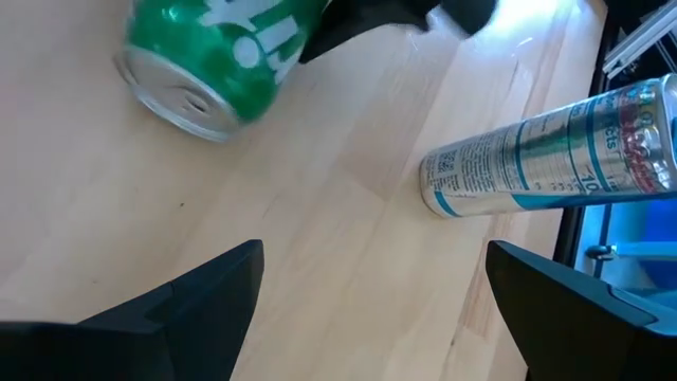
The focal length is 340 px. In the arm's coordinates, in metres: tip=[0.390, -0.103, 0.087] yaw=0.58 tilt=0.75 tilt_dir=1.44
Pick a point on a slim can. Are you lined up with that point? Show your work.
Slim can: at (584, 155)
Where the gripper would land if it went straight down: (271, 257)
Gap right in the image ≈ 0.106 m
Gap up in the image ≈ 0.044 m
Image right, in the arm's axes = (cos(yaw), sin(yaw)) = (cos(0.58), sin(0.58)) = (0.836, 0.548)
Image up, in the arm's axes = (-sin(yaw), cos(yaw)) = (-0.548, 0.836)
Move = gap right * image right + gap up * image up = 0.106 * (0.836, 0.548) + 0.044 * (-0.548, 0.836) = (0.065, 0.095) m
New position = tip + move = (0.390, -0.103) + (0.065, 0.095) = (0.455, -0.008) m
Distance to move = sqrt(0.065^2 + 0.095^2) = 0.115 m
Lined up (within 0.02 m)? 0.115 >= 0.02, so no
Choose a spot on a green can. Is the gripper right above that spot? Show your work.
Green can: at (205, 59)
Where the gripper would land if it went straight down: (271, 257)
Gap right in the image ≈ -0.050 m
Gap up in the image ≈ 0.072 m
Image right, in the arm's axes = (cos(yaw), sin(yaw)) = (cos(0.58), sin(0.58)) = (0.836, 0.548)
Image up, in the arm's axes = (-sin(yaw), cos(yaw)) = (-0.548, 0.836)
Move = gap right * image right + gap up * image up = -0.050 * (0.836, 0.548) + 0.072 * (-0.548, 0.836) = (-0.081, 0.033) m
New position = tip + move = (0.390, -0.103) + (-0.081, 0.033) = (0.309, -0.070) m
Distance to move = sqrt((-0.081)^2 + 0.033^2) = 0.087 m
Lined up (within 0.02 m)? 0.087 >= 0.02, so no
